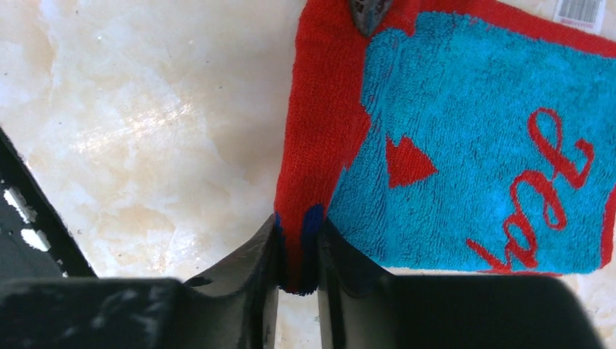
### how far do the fingers have to go forward to get to the towel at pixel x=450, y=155
I need it in cm.
About 2.5 centimetres.

### How far do I need to slide sideways to line up with the towel (cm)?
7.3 centimetres right.

